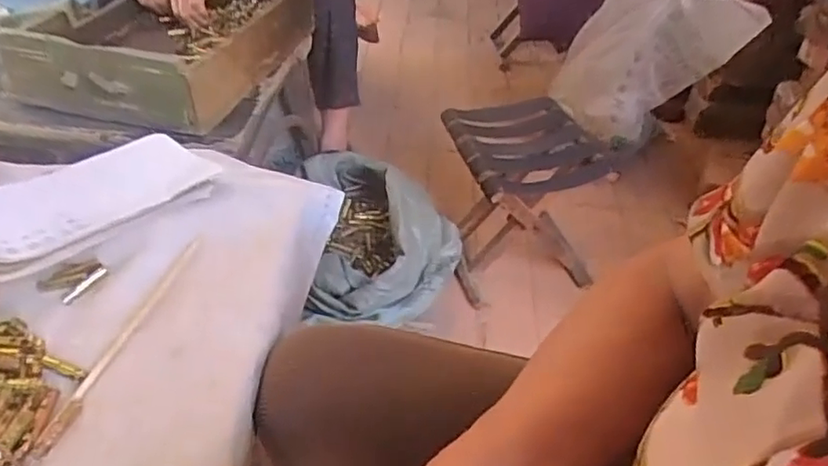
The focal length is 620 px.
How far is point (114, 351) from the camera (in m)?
0.449
